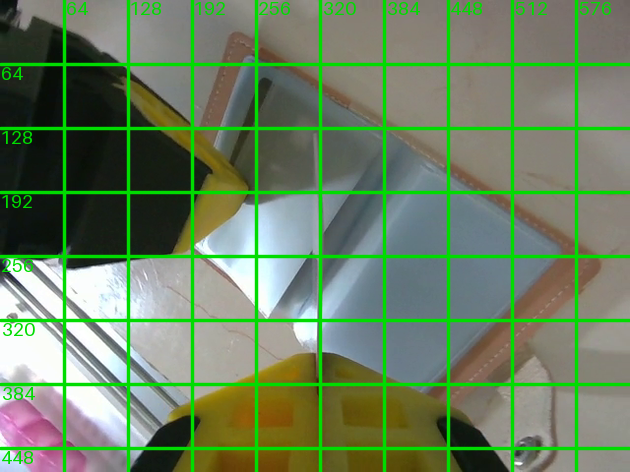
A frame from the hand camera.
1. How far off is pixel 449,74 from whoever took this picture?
130 mm
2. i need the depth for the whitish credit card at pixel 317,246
158 mm
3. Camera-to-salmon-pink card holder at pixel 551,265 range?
125 mm
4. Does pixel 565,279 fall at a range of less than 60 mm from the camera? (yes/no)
no
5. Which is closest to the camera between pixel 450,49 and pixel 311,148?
pixel 450,49
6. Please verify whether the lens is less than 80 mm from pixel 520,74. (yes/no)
no
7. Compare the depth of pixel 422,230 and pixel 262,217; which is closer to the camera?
pixel 422,230
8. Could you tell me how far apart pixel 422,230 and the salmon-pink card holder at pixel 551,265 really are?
42 mm
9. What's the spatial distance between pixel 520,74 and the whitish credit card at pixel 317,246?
92 mm
